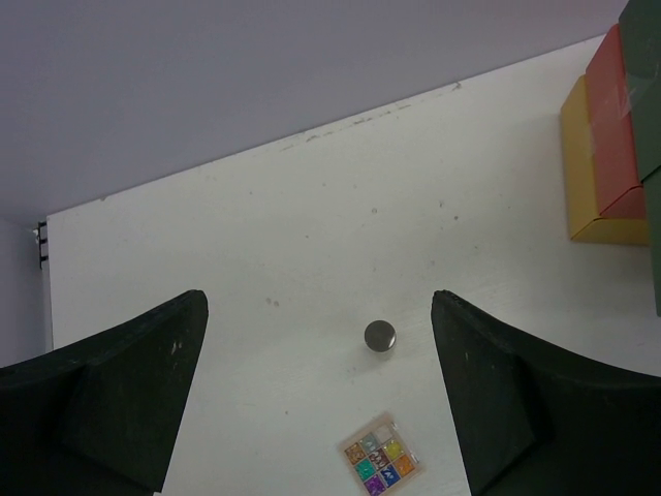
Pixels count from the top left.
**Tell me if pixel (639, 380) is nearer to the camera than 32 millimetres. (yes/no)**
no

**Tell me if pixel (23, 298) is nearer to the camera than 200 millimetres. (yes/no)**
no

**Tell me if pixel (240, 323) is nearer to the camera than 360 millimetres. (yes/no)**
no

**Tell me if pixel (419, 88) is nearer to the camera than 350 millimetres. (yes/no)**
no

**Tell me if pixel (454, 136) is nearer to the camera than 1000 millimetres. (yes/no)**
yes

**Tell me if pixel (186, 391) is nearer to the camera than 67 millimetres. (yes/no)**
no

